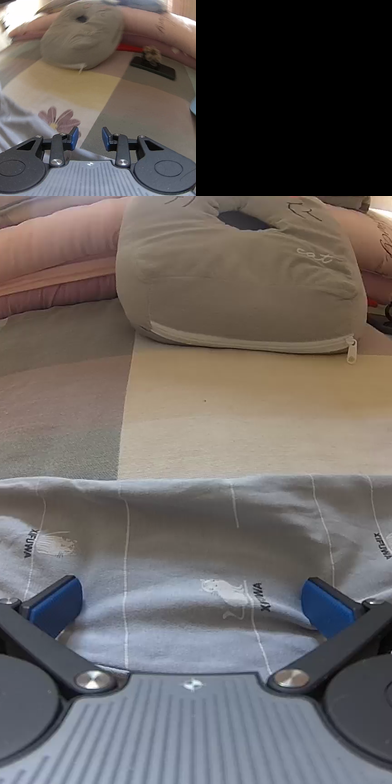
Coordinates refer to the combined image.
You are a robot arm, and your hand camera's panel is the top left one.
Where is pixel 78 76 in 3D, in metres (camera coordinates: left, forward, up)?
(0.054, 0.308, 0.059)

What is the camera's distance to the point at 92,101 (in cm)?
24.5

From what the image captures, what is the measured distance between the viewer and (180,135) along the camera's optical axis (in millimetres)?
175

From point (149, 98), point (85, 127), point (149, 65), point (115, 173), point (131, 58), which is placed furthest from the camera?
point (131, 58)

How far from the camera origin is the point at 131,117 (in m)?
0.212

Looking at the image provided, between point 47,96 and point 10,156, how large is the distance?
0.227 metres

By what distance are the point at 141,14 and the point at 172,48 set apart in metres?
0.188

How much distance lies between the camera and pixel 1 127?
192mm

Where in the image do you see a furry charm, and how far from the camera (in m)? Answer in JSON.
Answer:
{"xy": [152, 54], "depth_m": 0.306}

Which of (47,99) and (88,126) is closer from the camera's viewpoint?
(88,126)

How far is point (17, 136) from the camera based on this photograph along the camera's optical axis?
0.182 metres

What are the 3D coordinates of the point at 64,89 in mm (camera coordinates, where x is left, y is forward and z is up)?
(85, 274, 21)

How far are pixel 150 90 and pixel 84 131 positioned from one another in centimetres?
19.0

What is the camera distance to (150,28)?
13.29 inches

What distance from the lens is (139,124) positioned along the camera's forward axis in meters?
0.200

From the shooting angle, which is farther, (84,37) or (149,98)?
(84,37)

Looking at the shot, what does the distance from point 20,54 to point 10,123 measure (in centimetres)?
49.1

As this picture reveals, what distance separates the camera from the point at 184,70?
35.0 cm
